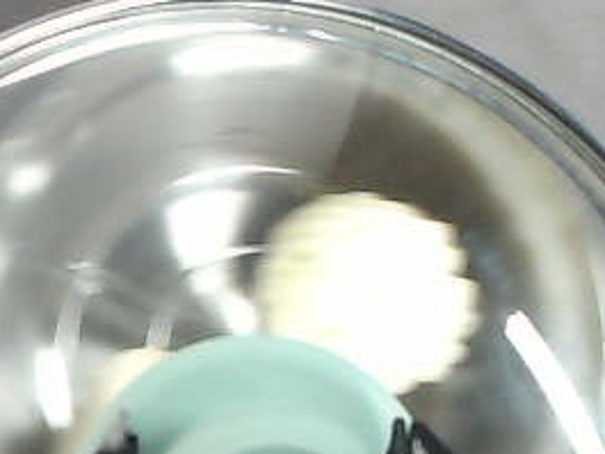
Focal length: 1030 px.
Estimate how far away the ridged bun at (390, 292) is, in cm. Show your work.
Physical span ≈ 3.9 cm
Endpoints: (272, 238), (473, 330)
Span in pixels = √((473 − 272)² + (330 − 238)²) = 221 px
Depth = focal length × physical span / span in pixels = 1030 × 3.9 / 221 = 18.2 cm
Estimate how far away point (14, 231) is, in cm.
16.6
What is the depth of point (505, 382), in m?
0.173
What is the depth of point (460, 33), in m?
0.411
